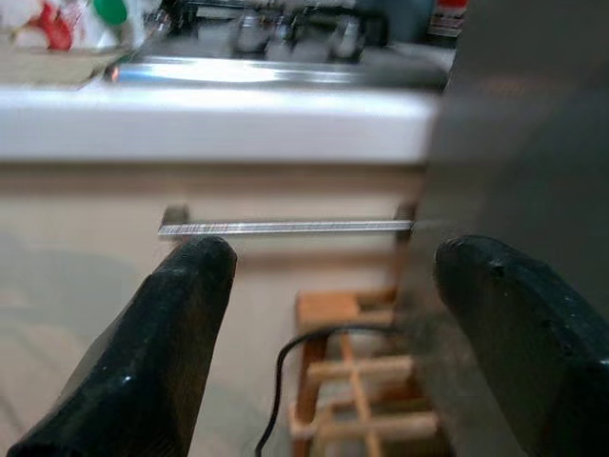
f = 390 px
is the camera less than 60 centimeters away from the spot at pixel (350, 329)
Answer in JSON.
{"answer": true}
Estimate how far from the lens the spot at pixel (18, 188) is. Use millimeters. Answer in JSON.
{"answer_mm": 289}
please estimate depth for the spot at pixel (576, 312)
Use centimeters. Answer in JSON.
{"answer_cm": 6.4}
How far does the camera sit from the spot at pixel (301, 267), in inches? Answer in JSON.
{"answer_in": 13.9}
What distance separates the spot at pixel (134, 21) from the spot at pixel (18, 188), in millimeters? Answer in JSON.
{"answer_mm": 206}
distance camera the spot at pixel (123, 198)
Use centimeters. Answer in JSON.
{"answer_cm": 30.2}
